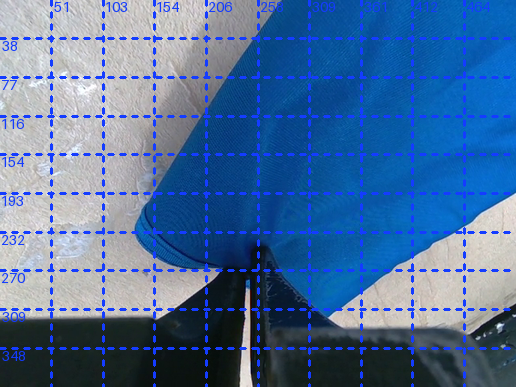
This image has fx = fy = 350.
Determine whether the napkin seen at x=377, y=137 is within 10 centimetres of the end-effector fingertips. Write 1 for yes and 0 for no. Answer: 1
